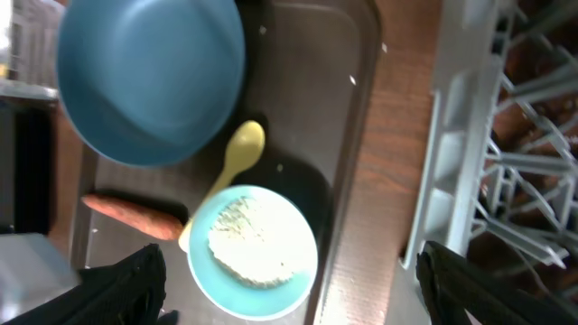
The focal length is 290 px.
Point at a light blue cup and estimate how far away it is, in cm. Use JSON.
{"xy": [254, 303], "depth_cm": 27.5}
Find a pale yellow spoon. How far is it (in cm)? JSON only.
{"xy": [246, 145], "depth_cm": 29.0}
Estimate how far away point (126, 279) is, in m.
0.073
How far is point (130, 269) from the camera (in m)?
0.076
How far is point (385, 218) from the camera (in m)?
0.274
